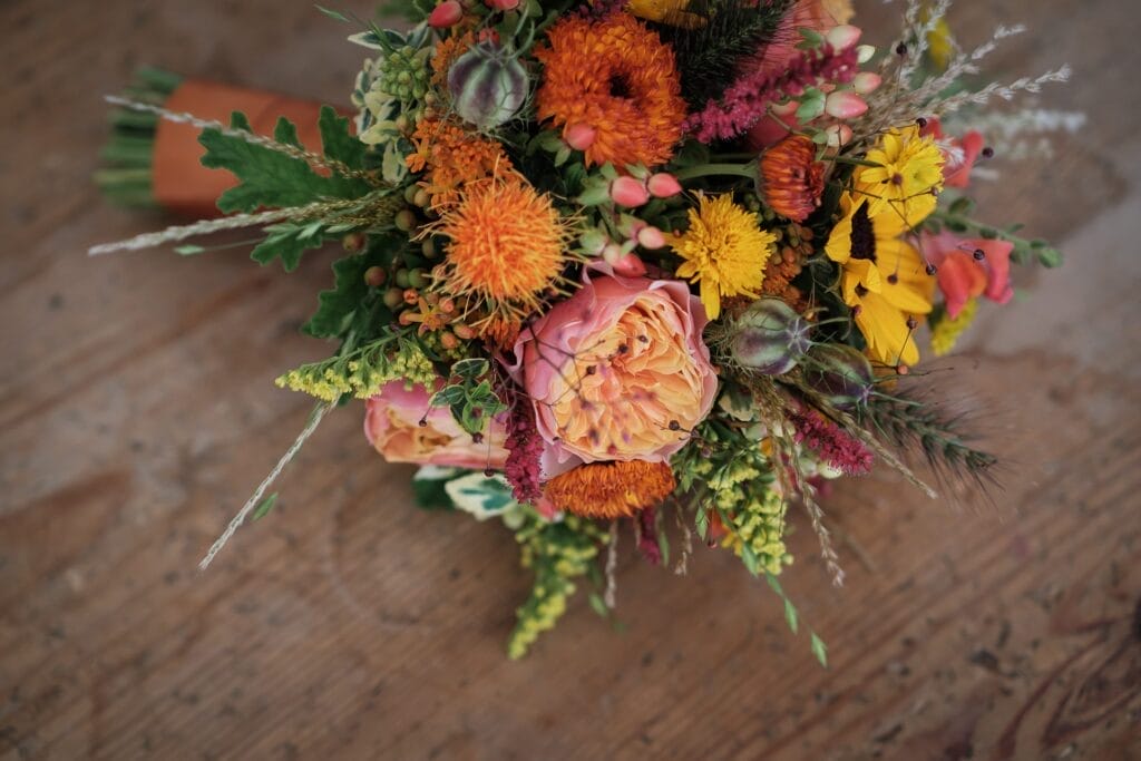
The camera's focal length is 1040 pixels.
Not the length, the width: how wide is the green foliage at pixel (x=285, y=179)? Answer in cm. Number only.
6.3
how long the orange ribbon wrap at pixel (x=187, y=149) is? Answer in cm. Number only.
10.0
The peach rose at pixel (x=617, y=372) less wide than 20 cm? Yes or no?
yes
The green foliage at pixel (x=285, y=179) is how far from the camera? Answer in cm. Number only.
45.5
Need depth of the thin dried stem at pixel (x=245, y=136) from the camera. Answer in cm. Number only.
38.9
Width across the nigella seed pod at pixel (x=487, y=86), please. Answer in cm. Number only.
3.1
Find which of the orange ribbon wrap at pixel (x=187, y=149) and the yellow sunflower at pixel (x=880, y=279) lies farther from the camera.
orange ribbon wrap
